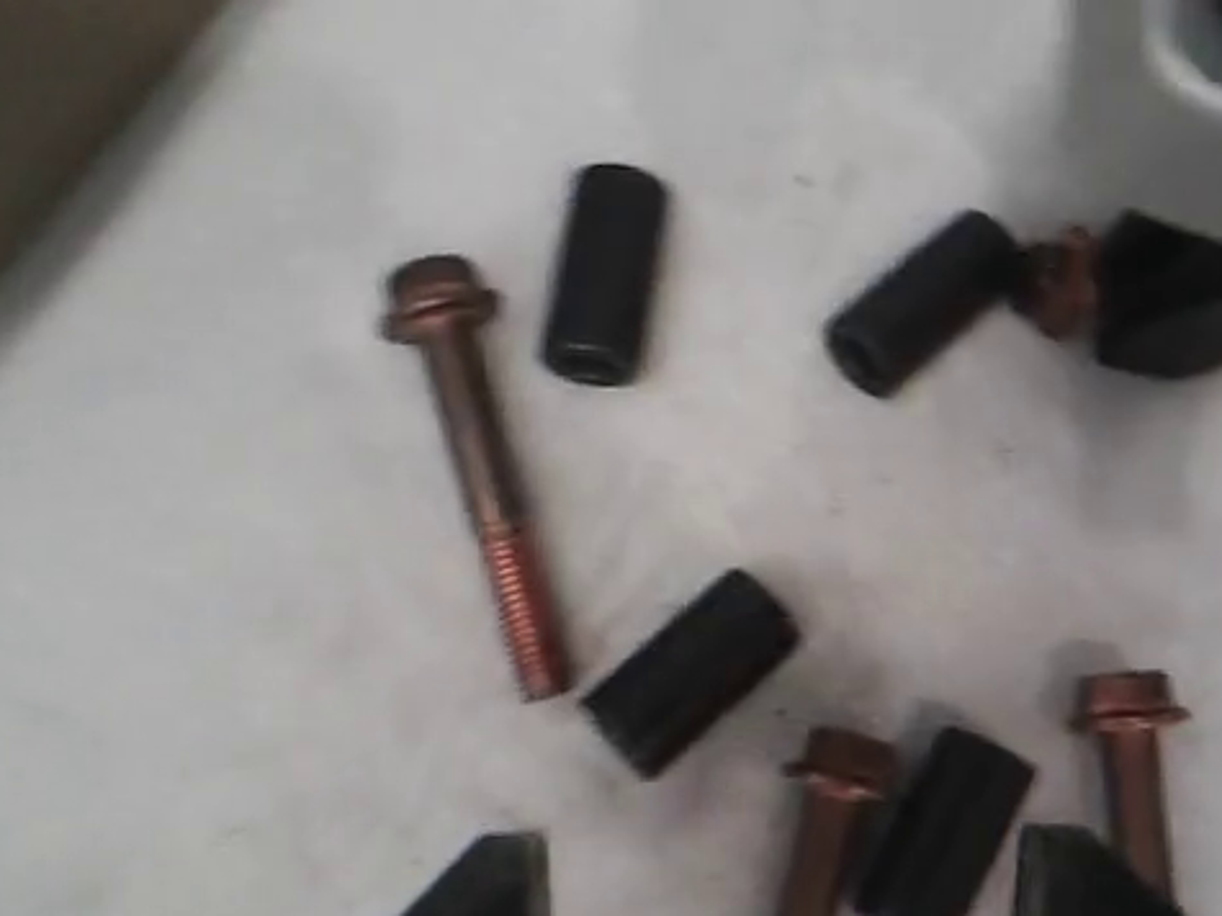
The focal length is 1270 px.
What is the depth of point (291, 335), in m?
0.22
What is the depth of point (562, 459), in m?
0.22
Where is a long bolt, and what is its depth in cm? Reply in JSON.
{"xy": [484, 464], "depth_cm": 20.5}
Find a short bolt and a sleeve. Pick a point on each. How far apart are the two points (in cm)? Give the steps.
Short bolt: pixel (1130, 770), depth ≈ 21.5 cm
Sleeve: pixel (945, 840), depth ≈ 20.2 cm
Gap across the image ≈ 3.4 cm
Depth gap = 21.5 − 20.2 = 1.3 cm
Distance = √(gap across the image² + depth gap²) = √(3.4² + 1.3²) = 3.6 cm
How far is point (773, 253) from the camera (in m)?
0.23
